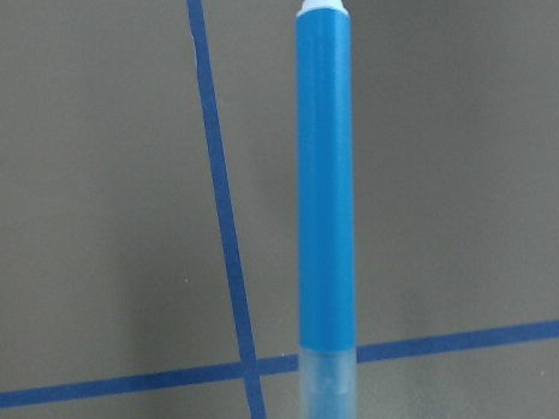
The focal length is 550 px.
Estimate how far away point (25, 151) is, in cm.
38.5
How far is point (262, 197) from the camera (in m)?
0.357
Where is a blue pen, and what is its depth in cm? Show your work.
Position in the image: (325, 173)
Edges: (300, 220), (353, 219)
Size in the image = sqrt((353 - 300)^2 + (220 - 219)^2) = 53 px
Real size: about 1.4 cm
Distance from the camera = focal length * real size / size in the image = 550 * 1.4 / 53 = 14.5 cm
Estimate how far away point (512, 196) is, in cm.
33.4
